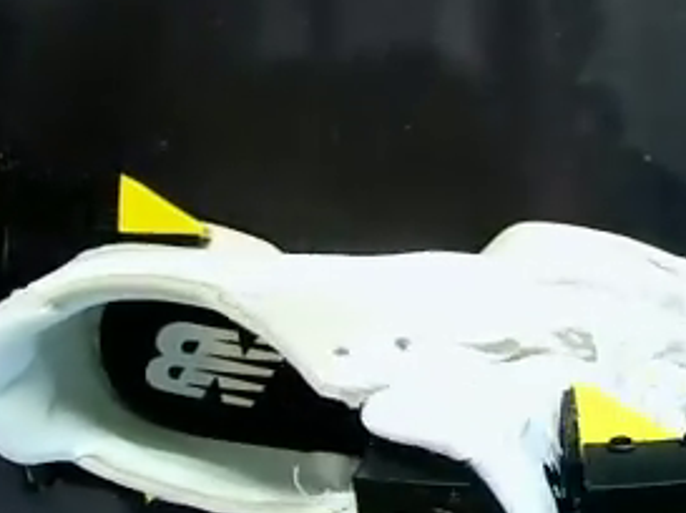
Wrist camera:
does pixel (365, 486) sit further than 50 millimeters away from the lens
Yes.
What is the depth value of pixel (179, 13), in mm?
226 millimeters.
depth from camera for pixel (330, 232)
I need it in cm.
22.8 centimeters.
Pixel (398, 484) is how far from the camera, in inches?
3.4 inches.
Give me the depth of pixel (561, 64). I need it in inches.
8.2 inches.
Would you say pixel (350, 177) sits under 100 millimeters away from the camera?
No.
